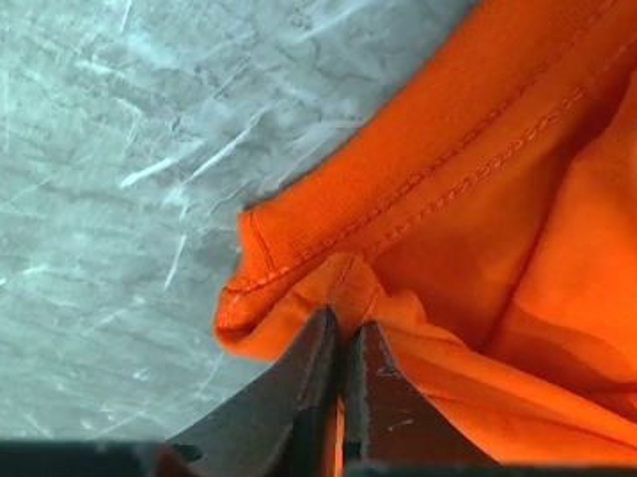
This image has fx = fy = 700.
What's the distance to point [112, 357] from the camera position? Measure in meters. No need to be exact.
0.21 m
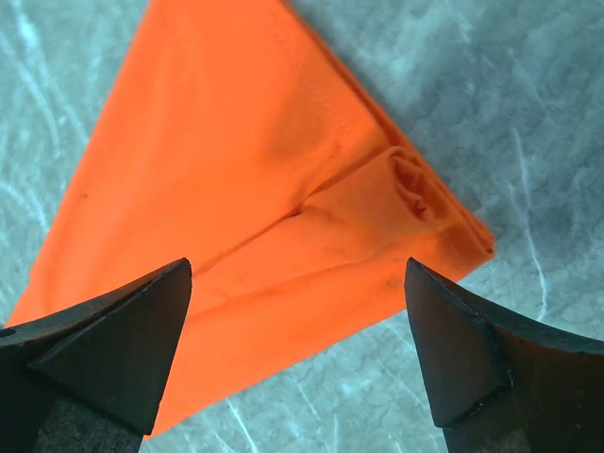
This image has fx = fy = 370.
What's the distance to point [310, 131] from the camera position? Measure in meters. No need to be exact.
0.17 m
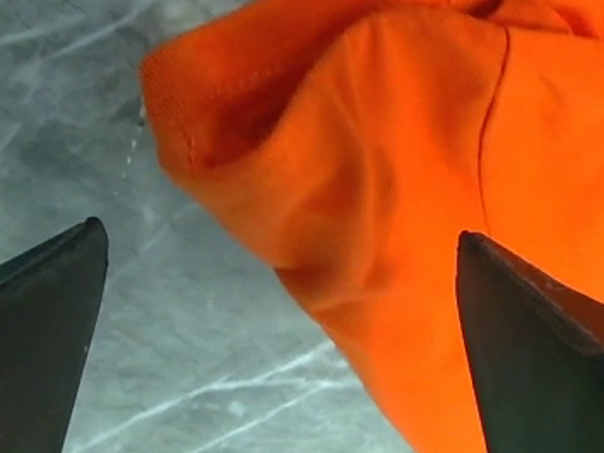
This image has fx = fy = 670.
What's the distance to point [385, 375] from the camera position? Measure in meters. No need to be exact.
0.22 m
